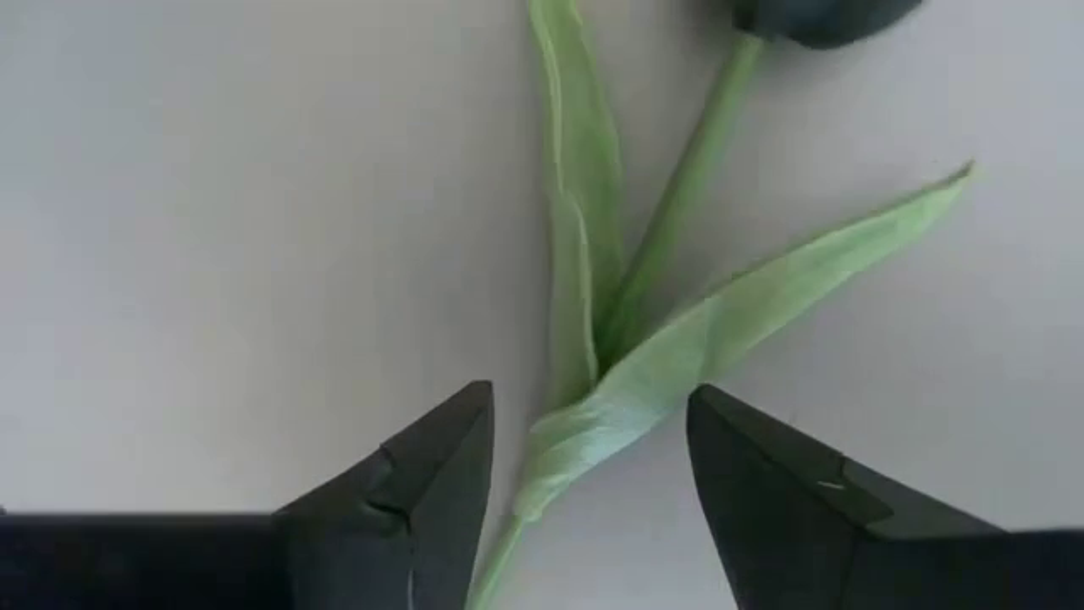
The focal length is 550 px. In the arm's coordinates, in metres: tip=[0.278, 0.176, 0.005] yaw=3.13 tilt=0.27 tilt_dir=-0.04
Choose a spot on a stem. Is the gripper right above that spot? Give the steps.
Stem: pixel (625, 316)
Where the gripper would land: (600, 394)
Offset right in the picture ≈ 0.003 m
Offset up in the picture ≈ 0.014 m
Picture right, in the arm's axes = (cos(yaw), sin(yaw)) = (cos(3.13), sin(3.13)) = (-1.000, 0.012)
Picture up, in the arm's axes = (-sin(yaw), cos(yaw)) = (-0.012, -1.000)
Move = offset right × picture right + offset up × picture up = 0.003 × (-1.000, 0.012) + 0.014 × (-0.012, -1.000) = (-0.003, -0.014) m
Target = tip + move = (0.278, 0.176) + (-0.003, -0.014) = (0.275, 0.162) m
Length of the move = √((-0.003)² + (-0.014)²) = 0.014 m
Lined up (within 0.02 m)? 0.014 < 0.02, so yes
